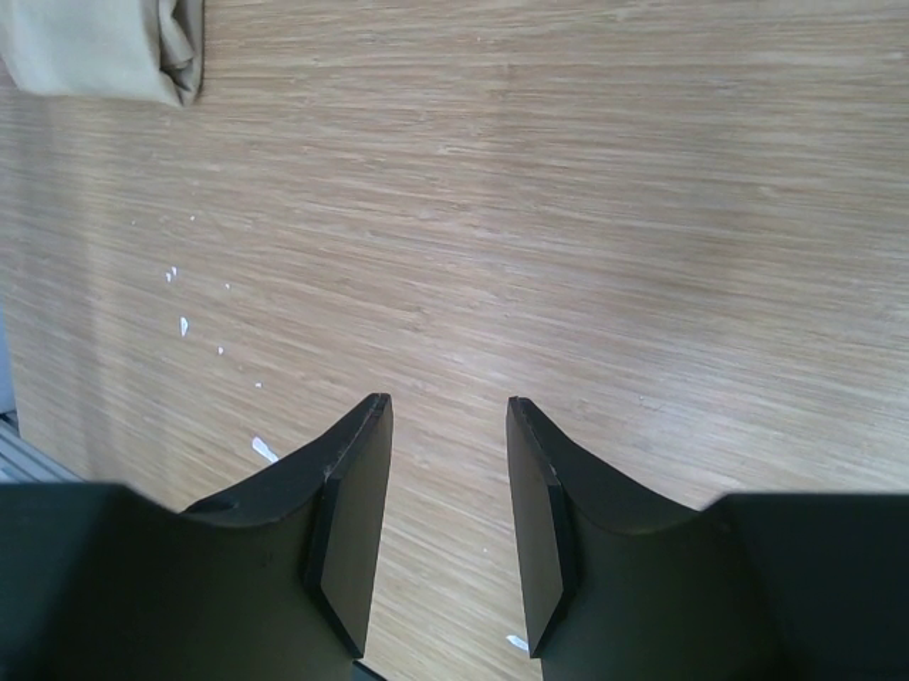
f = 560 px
**Question:** how far do I still have to push forward to be even with the cloth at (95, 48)
Answer in centimeters.
**Answer:** approximately 35.0 centimeters

**Question:** How far should the hand move laterally to line up with the cloth (centimeters)?
**Answer:** left by 27.0 centimeters

